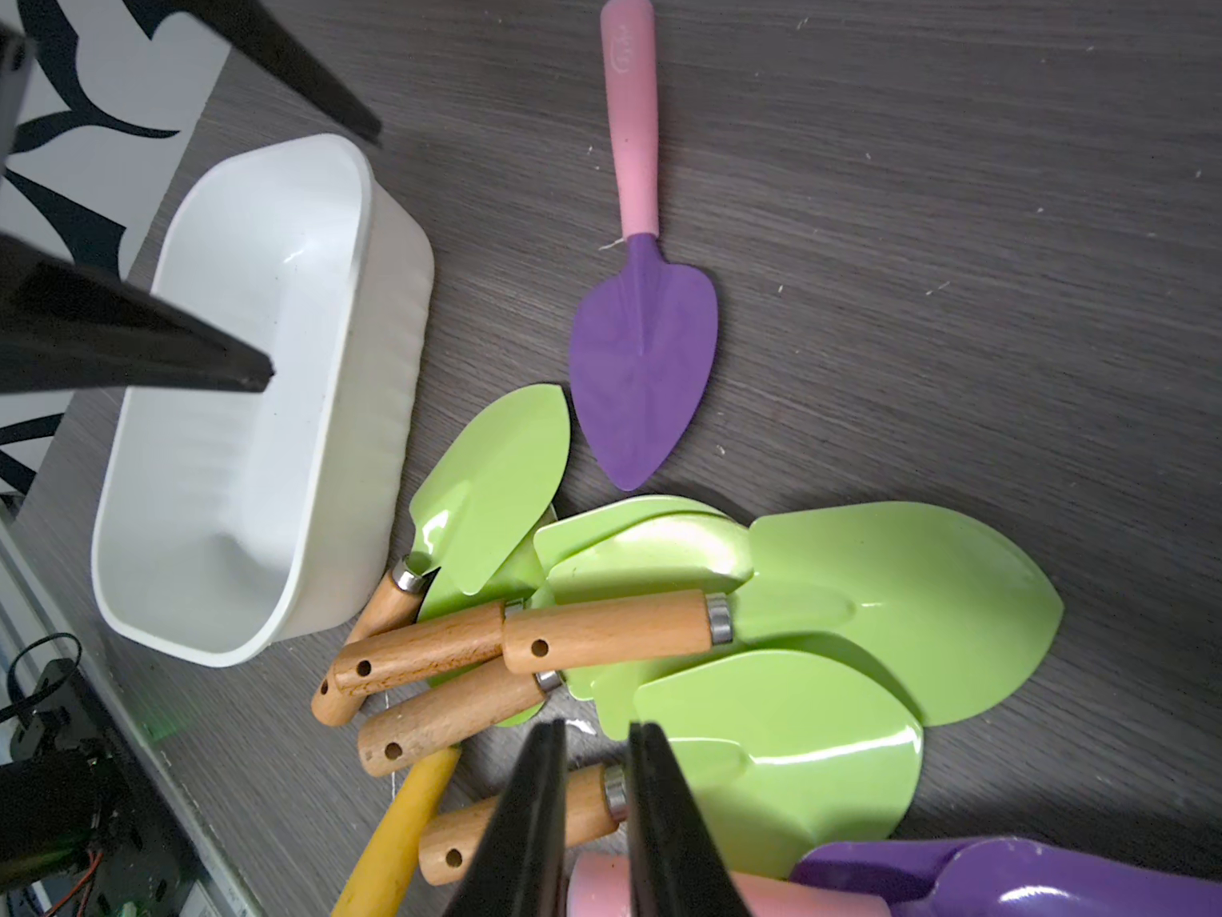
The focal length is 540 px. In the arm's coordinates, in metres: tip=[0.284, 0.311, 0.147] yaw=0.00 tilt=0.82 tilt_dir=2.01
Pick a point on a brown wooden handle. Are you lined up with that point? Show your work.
Brown wooden handle: pixel (464, 839)
Spot straight below the gripper: (608, 748)
Offset right in the picture ≈ -0.008 m
Offset up in the picture ≈ -0.005 m
Picture right, in the arm's axes = (cos(yaw), sin(yaw)) = (cos(0.00), sin(0.00)) = (1.000, 0.000)
Picture up, in the arm's axes = (-sin(yaw), cos(yaw)) = (0.000, 1.000)
Move = offset right × picture right + offset up × picture up = -0.008 × (1.000, 0.000) + (-0.005) × (0.000, 1.000) = (-0.008, -0.005) m
Target = tip + move = (0.284, 0.311) + (-0.008, -0.005) = (0.276, 0.306) m
Distance to move = √((-0.008)² + (-0.005)²) = 0.009 m
Lined up (within 0.02 m)? 0.009 < 0.02, so yes
